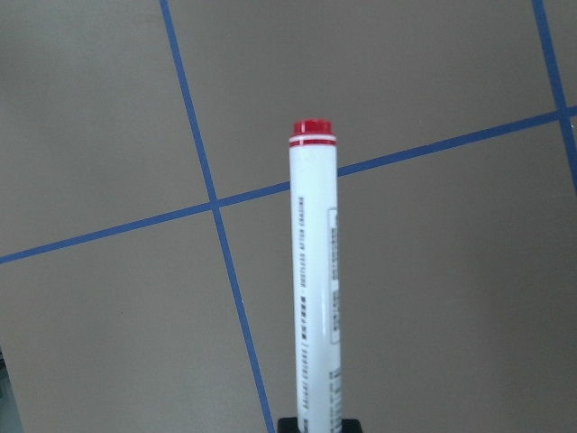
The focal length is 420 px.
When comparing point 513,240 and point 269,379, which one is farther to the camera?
point 269,379

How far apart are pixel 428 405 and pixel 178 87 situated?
490 mm

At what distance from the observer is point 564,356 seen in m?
0.452

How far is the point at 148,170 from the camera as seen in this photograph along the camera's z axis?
54.4cm

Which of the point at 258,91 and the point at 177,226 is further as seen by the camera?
the point at 177,226

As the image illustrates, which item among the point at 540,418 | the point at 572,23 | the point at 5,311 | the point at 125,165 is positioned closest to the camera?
the point at 572,23

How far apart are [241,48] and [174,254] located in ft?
0.892

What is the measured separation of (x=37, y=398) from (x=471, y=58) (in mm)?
740

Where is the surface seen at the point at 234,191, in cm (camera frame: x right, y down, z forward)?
(-6.7, -3.3, 52.1)

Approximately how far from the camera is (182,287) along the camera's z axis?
0.549 m

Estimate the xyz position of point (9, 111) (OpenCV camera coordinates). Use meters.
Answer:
(-0.391, -0.150, 0.584)

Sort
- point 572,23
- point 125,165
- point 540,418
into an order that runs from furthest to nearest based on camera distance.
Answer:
1. point 125,165
2. point 540,418
3. point 572,23

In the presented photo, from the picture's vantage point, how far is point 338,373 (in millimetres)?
133

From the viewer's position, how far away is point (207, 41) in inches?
20.11

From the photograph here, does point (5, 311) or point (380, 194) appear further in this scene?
point (5, 311)

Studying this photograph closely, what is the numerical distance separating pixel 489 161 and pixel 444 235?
0.305 feet

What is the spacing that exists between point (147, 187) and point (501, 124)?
428 mm

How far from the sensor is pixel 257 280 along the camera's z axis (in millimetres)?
525

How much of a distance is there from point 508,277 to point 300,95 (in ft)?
1.019

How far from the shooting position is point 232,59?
1.660 feet

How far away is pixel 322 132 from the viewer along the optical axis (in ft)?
0.413

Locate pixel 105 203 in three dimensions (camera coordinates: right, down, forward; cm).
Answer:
(-24.6, -2.0, 56.3)

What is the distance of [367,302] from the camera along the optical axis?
1.627ft
